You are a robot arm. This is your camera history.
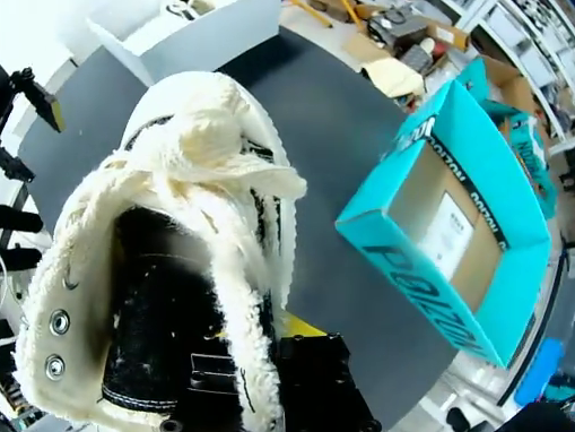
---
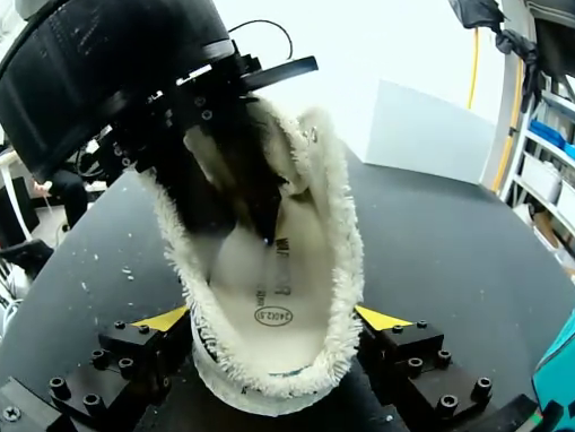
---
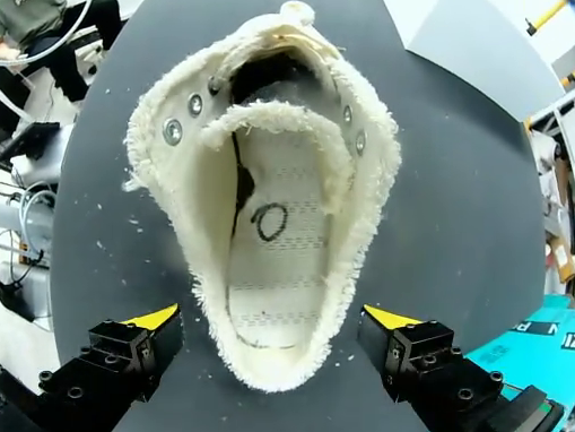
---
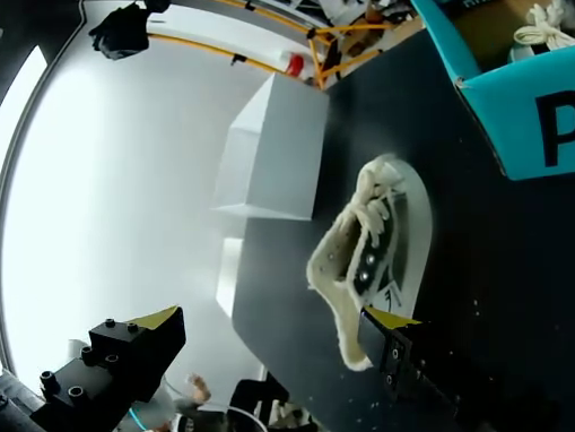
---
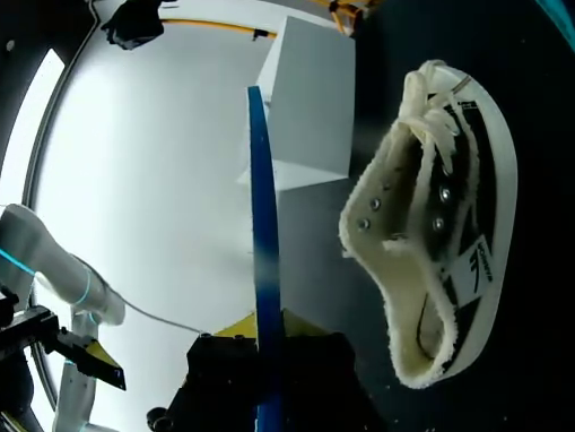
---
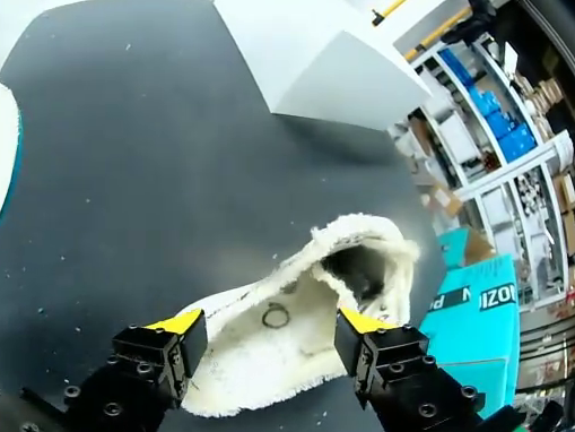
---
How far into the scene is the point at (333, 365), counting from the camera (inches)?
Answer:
~5 inches
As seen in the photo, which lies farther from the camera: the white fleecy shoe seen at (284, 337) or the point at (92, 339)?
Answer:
The white fleecy shoe seen at (284, 337)
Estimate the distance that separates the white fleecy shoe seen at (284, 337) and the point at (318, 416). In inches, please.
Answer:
~4 inches
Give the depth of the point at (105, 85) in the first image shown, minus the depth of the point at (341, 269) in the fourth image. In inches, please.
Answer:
3 inches
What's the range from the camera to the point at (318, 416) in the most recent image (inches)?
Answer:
~7 inches
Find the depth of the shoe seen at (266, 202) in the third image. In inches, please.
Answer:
~6 inches
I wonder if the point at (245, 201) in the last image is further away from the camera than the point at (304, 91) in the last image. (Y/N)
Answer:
N
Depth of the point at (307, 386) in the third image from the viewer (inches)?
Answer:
~6 inches
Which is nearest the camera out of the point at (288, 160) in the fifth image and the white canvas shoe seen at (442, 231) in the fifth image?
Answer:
The white canvas shoe seen at (442, 231) in the fifth image
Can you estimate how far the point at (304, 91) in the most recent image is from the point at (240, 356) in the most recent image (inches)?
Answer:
~11 inches
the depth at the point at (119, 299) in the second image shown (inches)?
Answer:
~5 inches
